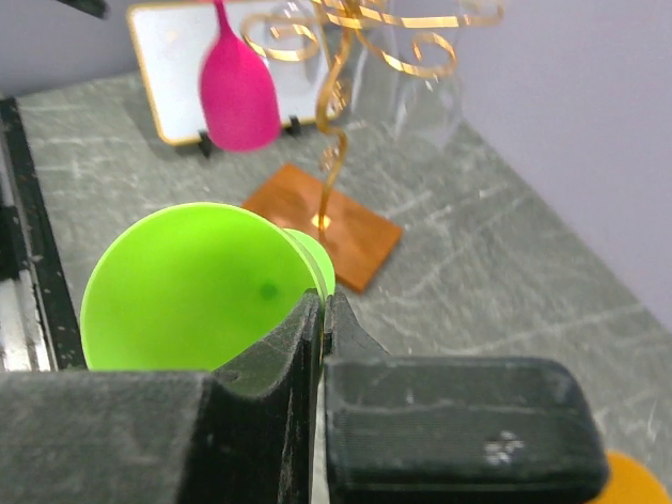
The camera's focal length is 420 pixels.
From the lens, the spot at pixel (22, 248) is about 55 cm away.
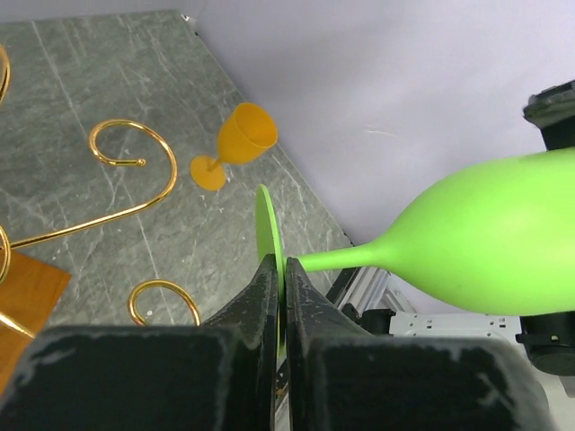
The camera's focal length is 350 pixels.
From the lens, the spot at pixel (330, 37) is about 70 cm away.
